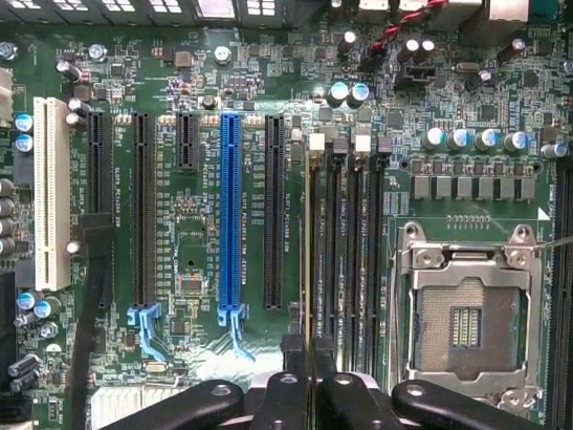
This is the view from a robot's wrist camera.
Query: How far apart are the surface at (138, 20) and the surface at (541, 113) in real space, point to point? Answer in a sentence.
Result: As the crow flies, the surface at (138, 20) to the surface at (541, 113) is 199 mm.
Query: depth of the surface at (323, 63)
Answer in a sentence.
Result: In this image, the depth of the surface at (323, 63) is roughly 200 mm.
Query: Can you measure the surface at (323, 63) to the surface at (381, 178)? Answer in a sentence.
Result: The straight-line distance between the surface at (323, 63) and the surface at (381, 178) is 62 mm.
